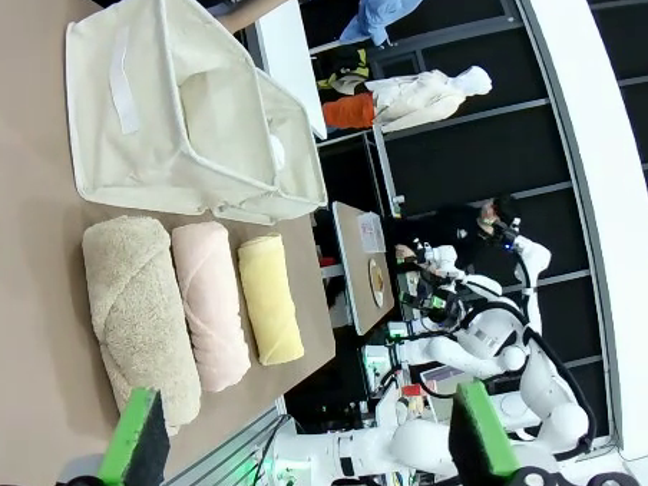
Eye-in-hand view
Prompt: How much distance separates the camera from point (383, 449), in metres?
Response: Approximately 1.07 meters.

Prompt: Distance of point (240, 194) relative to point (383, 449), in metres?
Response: Approximately 0.68 meters.

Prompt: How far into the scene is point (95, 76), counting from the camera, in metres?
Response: Approximately 0.50 meters.

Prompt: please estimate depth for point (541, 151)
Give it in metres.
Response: Approximately 4.00 meters.

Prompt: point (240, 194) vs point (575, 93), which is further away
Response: Point (575, 93).

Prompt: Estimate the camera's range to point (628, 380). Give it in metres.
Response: Approximately 3.57 meters.

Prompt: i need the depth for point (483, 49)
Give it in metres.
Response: Approximately 4.09 meters.

